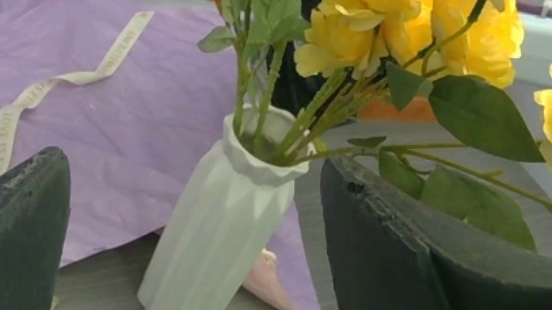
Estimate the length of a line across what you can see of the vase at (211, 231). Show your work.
Actual span ≈ 7.6 cm
Endpoints: (174, 209), (255, 258)
Span in the image = √((255 - 174)² + (258 - 209)²) = 95 px
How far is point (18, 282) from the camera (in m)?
0.107
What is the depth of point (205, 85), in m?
0.827
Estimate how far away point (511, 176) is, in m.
0.913
